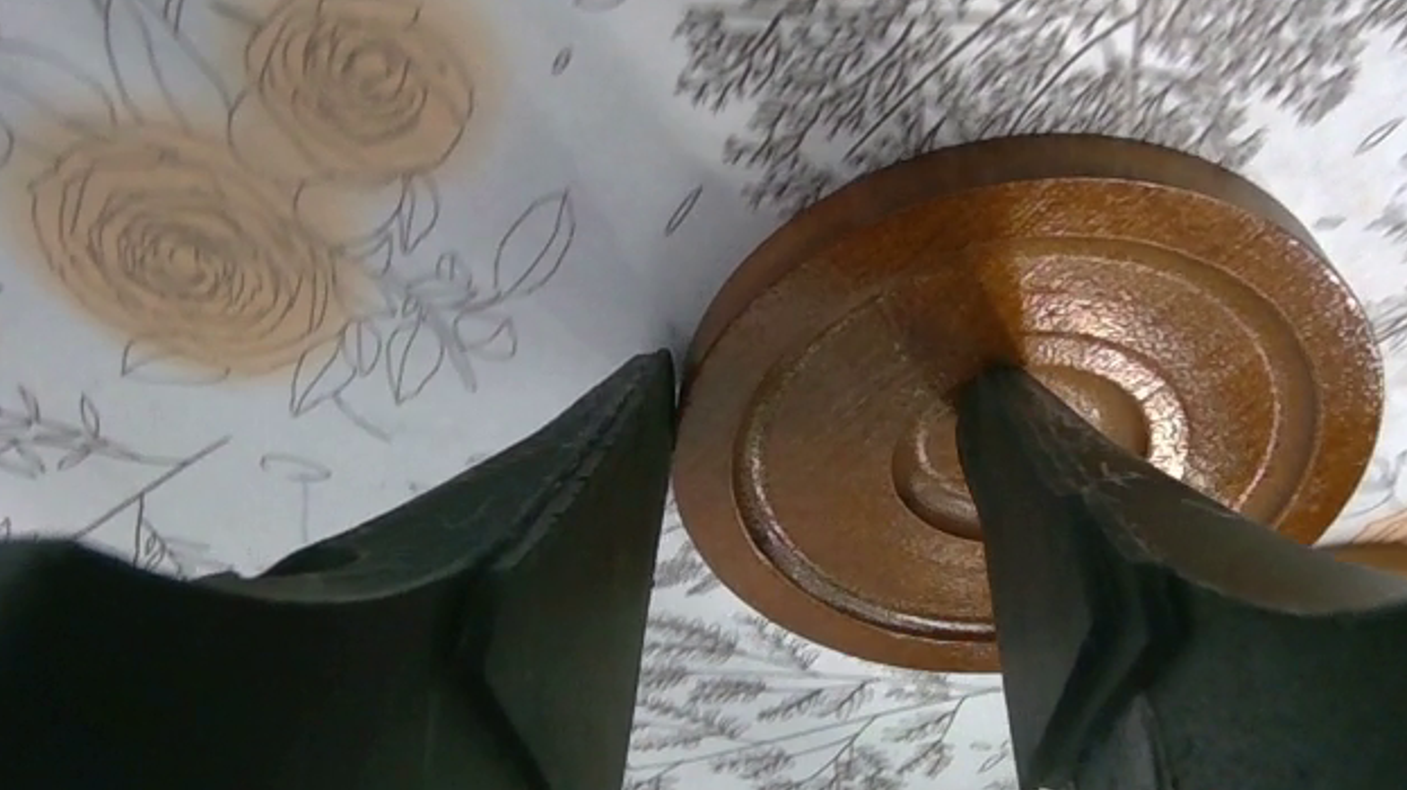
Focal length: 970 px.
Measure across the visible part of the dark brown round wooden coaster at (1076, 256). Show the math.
True size ≈ 10.3 cm
Opposite edges: (684, 522), (1325, 263)
Apparent size = √((1325 - 684)² + (522 - 263)²) = 691 px
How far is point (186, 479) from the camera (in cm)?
16.3
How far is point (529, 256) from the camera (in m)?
0.14
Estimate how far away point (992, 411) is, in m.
0.13
